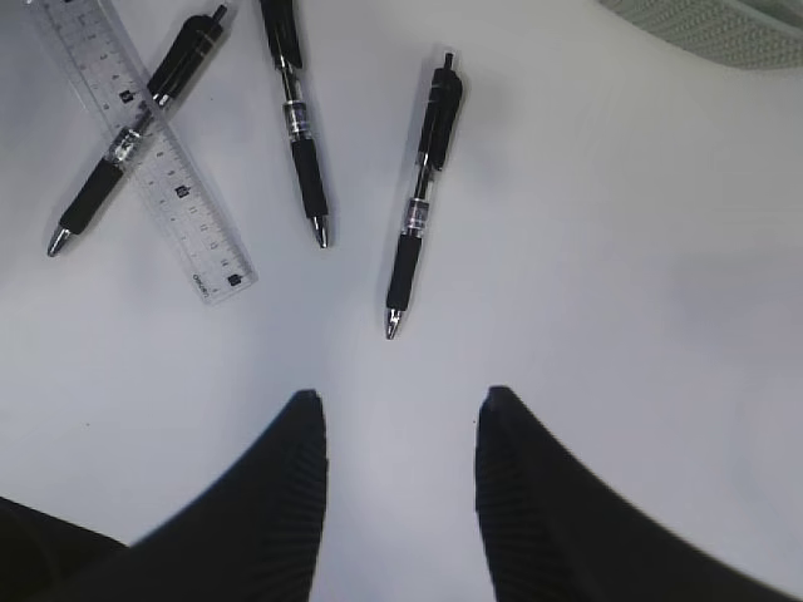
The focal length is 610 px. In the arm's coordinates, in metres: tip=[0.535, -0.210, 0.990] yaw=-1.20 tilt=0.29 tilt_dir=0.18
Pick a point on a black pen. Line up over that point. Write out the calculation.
Black pen: at (447, 87)
Where the gripper would land: (369, 271)
Error right in the image ~ 0.040 m
Error up in the image ~ 0.092 m
Image right, in the arm's axes = (cos(yaw), sin(yaw)) = (cos(-1.20), sin(-1.20)) = (0.362, -0.932)
Image up, in the arm's axes = (-sin(yaw), cos(yaw)) = (0.932, 0.362)
Move = error right * image right + error up * image up = 0.040 * (0.362, -0.932) + 0.092 * (0.932, 0.362) = (0.100, -0.004) m
Target = tip + move = (0.535, -0.210) + (0.100, -0.004) = (0.635, -0.214) m
Length of the move = sqrt(0.100**2 + (-0.004)**2) = 0.100 m
Lined up to begin with (within 0.02 m)? 0.100 >= 0.02, so no
